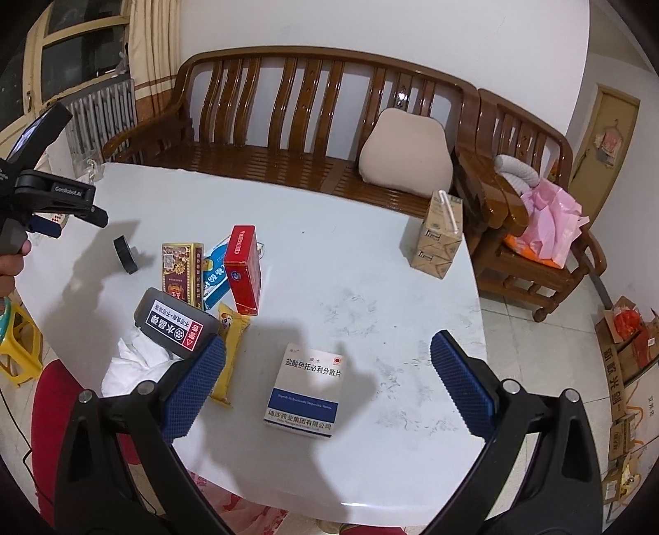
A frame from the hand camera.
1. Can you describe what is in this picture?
A white table holds several small boxes and packets between the dark fingers of a gripper, with a wooden slatted bench and a matching chair behind it.
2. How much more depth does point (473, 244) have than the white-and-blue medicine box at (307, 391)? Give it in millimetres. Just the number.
581
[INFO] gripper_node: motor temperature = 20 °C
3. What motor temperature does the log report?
The log reports a motor temperature of 20 °C.
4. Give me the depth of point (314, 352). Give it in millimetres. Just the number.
233
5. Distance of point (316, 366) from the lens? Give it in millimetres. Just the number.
223
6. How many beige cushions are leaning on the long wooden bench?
Just one cushion.
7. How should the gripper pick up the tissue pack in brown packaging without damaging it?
Grip it gently by its sides, since the soft packaging can be crushed easily.
